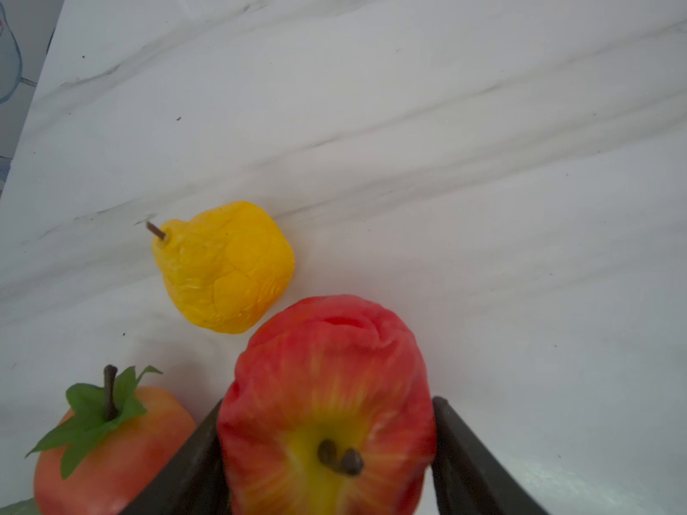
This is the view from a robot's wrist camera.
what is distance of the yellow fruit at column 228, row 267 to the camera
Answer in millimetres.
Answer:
110
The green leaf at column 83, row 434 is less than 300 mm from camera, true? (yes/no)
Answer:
yes
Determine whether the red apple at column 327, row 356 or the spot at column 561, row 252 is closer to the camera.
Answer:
red apple at column 327, row 356
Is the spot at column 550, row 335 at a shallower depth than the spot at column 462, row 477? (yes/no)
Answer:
no
